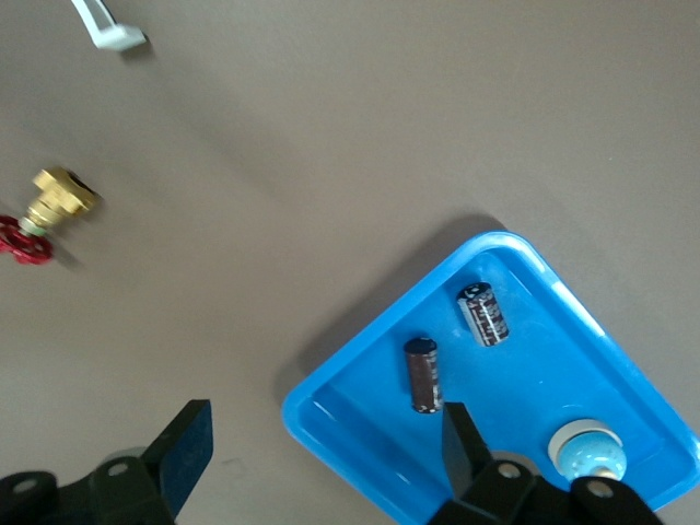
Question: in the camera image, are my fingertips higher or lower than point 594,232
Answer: lower

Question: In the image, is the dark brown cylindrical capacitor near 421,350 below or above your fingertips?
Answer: above

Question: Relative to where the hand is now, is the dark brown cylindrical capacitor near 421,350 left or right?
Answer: right

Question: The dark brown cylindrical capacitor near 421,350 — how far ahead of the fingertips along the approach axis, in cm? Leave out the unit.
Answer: 19.2

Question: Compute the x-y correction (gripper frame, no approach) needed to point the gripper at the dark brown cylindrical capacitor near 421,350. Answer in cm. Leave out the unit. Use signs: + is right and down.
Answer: [6.7, 2.5]

